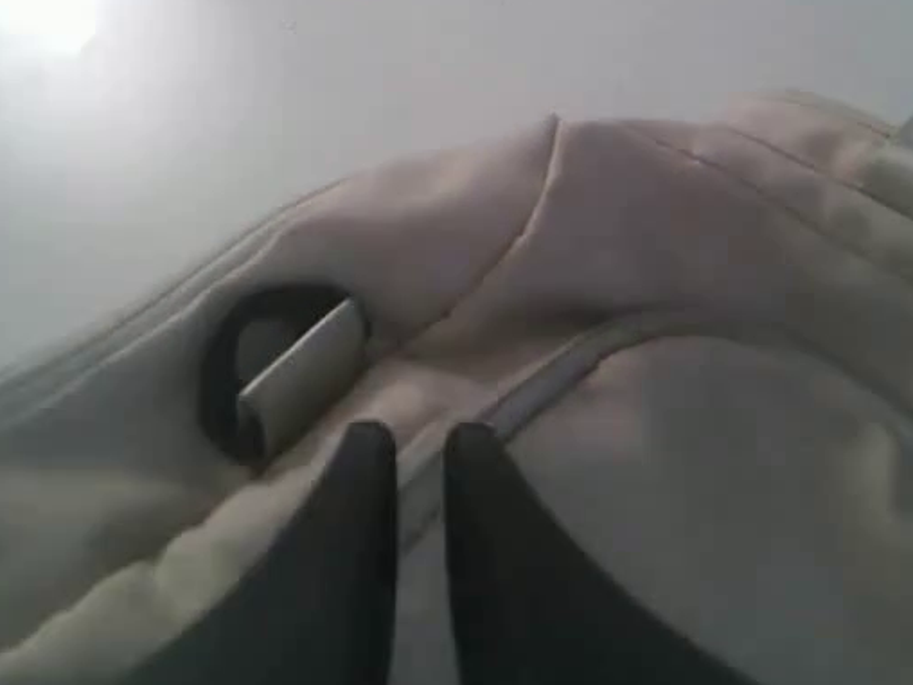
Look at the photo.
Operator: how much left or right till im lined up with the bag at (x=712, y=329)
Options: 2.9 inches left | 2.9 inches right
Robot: 2.9 inches right
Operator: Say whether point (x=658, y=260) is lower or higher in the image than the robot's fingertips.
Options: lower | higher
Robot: higher
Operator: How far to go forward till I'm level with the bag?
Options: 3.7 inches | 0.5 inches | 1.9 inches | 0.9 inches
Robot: 3.7 inches
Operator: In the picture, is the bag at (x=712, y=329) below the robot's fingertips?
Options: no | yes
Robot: no
